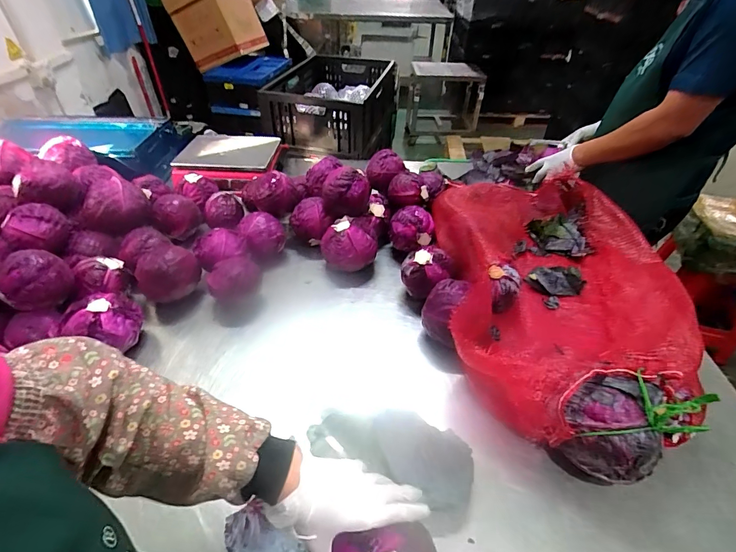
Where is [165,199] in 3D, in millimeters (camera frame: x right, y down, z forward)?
(-524, -198, 989)

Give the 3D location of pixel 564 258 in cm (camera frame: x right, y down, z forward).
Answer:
(51.9, -4.7, 101.0)

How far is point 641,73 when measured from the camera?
100.8 cm

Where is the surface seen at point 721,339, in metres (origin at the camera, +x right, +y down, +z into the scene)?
(1.514, 0.272, 1.634)

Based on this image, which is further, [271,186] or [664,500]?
[271,186]

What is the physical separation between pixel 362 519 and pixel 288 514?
0.091 m

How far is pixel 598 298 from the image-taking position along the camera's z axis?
89.3 centimetres

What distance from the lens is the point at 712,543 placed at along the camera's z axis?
0.540m

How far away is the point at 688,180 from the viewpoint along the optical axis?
3.380 feet

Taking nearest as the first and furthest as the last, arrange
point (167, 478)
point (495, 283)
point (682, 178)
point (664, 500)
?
point (167, 478) < point (664, 500) < point (495, 283) < point (682, 178)

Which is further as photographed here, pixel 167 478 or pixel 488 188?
pixel 488 188

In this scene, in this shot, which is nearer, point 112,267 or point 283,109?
point 112,267

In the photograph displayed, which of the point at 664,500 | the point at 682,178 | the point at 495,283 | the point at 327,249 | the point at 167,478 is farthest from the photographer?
the point at 682,178

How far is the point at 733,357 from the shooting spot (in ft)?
5.468

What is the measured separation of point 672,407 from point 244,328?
768mm

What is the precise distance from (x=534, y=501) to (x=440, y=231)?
589mm

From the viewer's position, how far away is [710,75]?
0.847 metres

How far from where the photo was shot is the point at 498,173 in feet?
4.338

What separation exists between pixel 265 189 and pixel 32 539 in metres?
0.851

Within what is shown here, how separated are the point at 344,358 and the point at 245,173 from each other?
700 millimetres

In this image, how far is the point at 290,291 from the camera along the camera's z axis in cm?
95.7

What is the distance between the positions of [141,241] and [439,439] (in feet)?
2.559

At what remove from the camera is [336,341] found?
82.7cm
